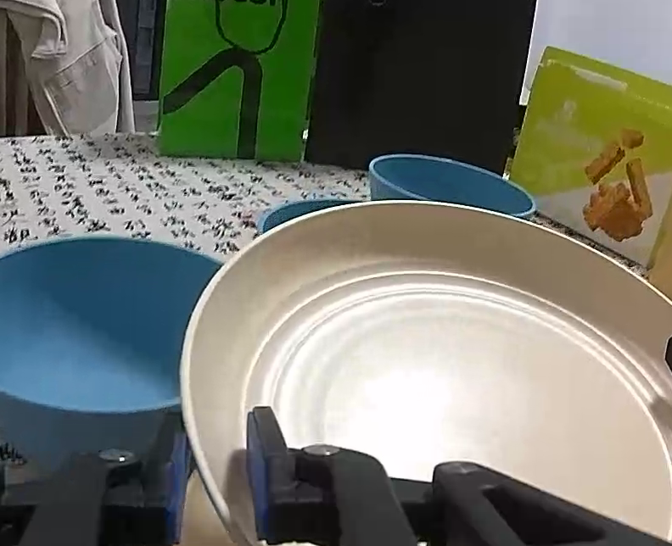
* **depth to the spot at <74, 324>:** 339 mm
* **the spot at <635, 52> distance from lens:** 2507 mm
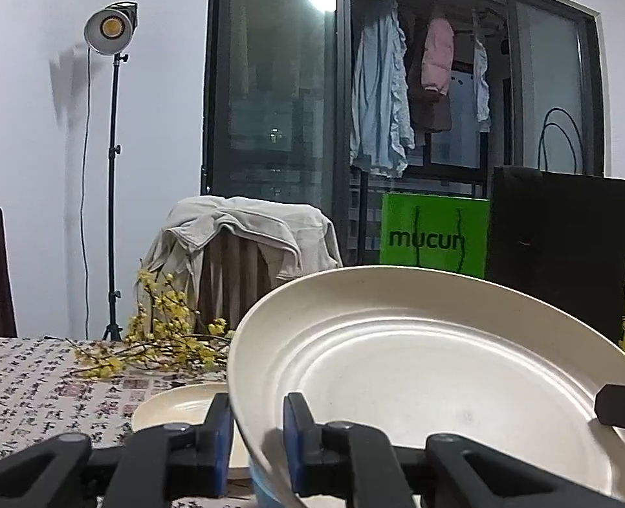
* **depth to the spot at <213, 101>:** 2214 mm
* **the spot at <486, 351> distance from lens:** 231 mm
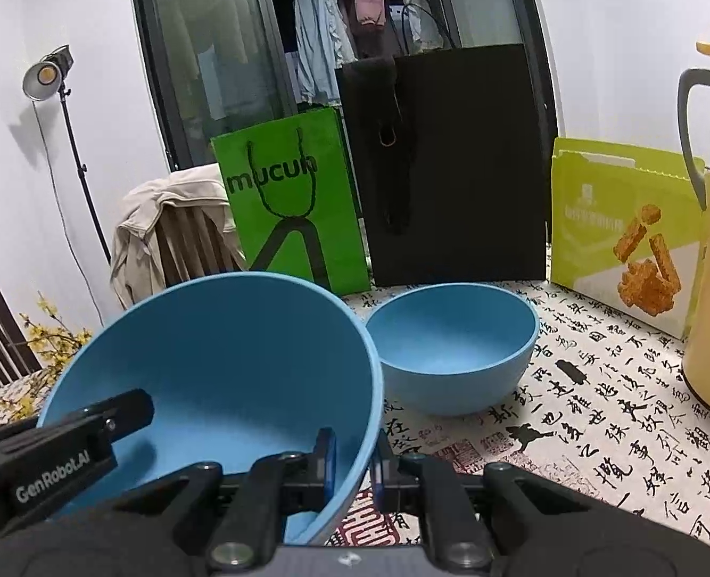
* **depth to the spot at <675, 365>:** 309 mm
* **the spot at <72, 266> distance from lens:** 1601 mm
